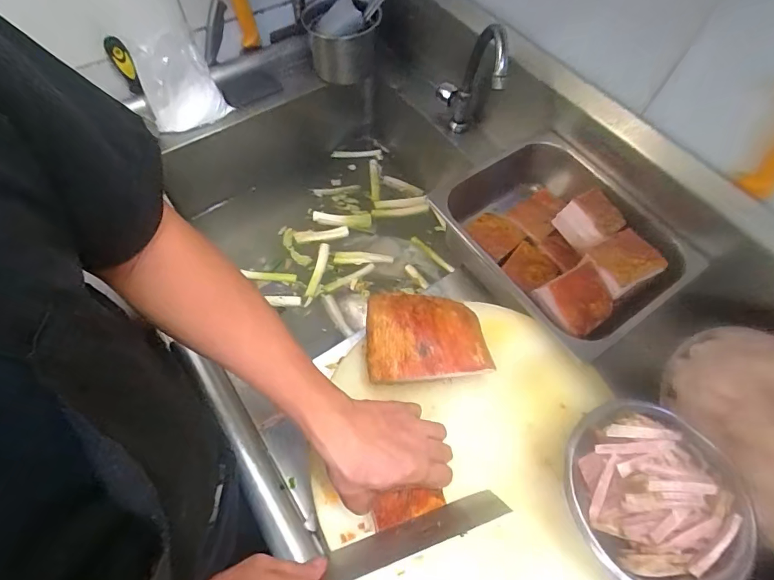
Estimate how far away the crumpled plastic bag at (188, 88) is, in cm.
75.4
